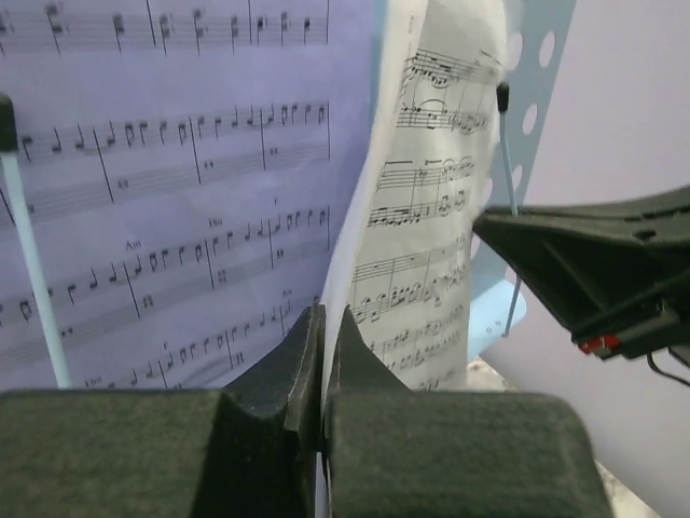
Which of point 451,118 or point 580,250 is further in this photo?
point 580,250

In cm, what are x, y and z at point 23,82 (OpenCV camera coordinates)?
(-7.8, -4.4, 10.0)

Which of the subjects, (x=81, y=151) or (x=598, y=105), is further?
(x=598, y=105)

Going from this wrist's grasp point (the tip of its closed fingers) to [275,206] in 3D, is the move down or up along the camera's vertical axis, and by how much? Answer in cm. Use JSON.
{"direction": "up", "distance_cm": 4.1}

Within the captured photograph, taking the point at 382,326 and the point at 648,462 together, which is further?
the point at 648,462

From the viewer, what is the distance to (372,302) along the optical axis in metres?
0.195

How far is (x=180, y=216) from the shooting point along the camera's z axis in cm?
13.9

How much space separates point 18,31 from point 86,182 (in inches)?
1.46

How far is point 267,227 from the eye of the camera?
163 millimetres

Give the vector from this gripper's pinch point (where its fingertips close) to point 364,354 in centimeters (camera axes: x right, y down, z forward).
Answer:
(1.1, 0.2, -5.0)

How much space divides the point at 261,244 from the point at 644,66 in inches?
25.36

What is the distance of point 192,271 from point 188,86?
61 millimetres

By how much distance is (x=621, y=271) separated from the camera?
0.211 m

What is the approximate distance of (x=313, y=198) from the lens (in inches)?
6.77

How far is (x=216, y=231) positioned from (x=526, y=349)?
2.802 ft

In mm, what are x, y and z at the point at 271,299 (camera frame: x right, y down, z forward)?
(-32, 15, 178)

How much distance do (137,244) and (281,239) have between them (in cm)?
5.5

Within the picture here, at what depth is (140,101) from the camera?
0.390 feet

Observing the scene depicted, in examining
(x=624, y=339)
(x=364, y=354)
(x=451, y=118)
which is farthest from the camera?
(x=624, y=339)

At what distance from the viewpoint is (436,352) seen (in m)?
0.241

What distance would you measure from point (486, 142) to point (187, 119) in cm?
15.2

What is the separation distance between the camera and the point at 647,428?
0.704 m

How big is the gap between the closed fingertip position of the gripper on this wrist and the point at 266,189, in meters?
0.053

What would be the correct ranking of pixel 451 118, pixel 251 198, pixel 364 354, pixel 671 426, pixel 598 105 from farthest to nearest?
pixel 671 426 → pixel 598 105 → pixel 451 118 → pixel 251 198 → pixel 364 354

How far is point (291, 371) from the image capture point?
0.088 m

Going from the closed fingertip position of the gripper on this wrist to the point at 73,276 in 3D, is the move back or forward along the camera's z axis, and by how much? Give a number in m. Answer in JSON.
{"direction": "back", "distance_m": 0.025}

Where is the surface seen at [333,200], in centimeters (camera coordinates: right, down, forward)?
(-0.6, -2.7, 17.9)
